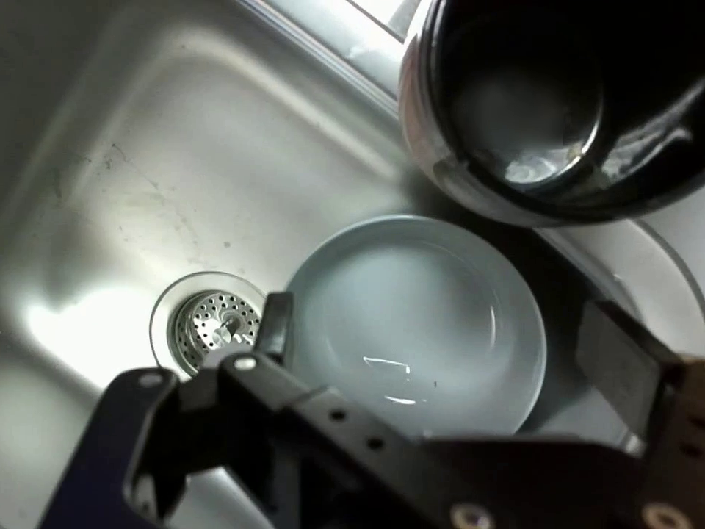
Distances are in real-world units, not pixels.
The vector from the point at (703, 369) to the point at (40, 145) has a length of 424 mm.
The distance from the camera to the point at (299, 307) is 400 mm.
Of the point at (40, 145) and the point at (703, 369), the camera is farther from the point at (40, 145).
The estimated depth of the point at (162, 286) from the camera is 445 mm.
